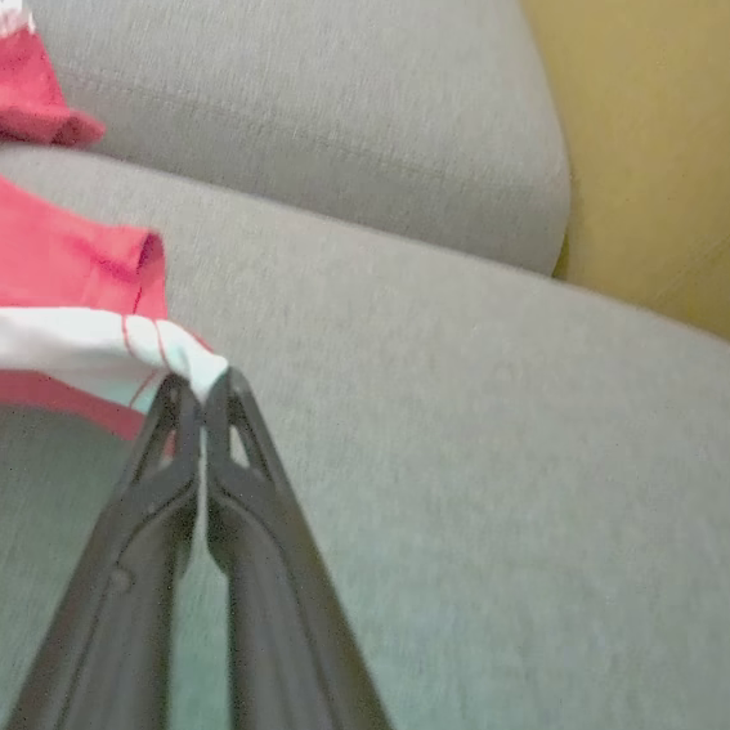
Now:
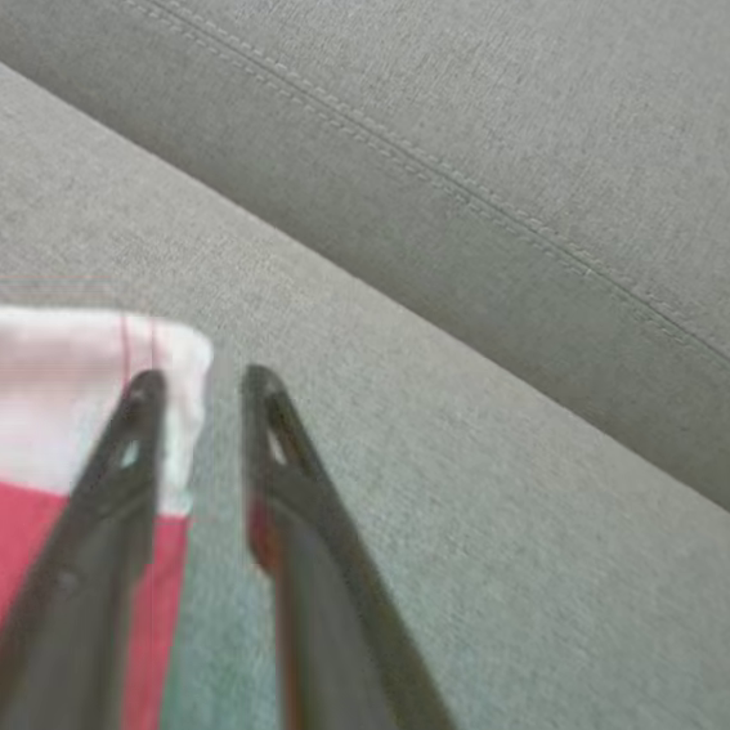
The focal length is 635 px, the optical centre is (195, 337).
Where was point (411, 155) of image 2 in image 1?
[143, 86]
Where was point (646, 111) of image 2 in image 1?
[299, 24]
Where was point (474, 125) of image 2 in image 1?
[181, 56]
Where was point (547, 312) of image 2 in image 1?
[278, 167]
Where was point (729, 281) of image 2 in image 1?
[389, 112]
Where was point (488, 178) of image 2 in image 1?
[202, 87]
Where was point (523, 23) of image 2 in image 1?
out of view
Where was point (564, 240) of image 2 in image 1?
[268, 113]
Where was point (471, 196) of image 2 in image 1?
[195, 102]
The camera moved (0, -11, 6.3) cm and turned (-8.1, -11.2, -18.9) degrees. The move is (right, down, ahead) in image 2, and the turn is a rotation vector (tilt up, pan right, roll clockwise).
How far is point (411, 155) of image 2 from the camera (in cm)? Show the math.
In image 1: (143, 86)
Lens distortion: small
With the camera's turn undone = (143, 86) rotated by (8.1, 11.2, 18.9) degrees = (374, -11)
Disparity in y = -11 - 155 = -166 px
Pixels from centre = -11 - 337 = -348 px
Depth = (focal length · move down - pixels from centre · move ahead) / disparity = (635 · (-11) - (-348) · 6.3) / (-166) = (-6985 - (-2192.4)) / (-166) = -4792.6 / (-166) = 28.9 cm
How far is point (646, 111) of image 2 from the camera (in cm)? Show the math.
In image 1: (299, 24)
Lens distortion: too large to triangulate
Depth ≈ 30.6 cm
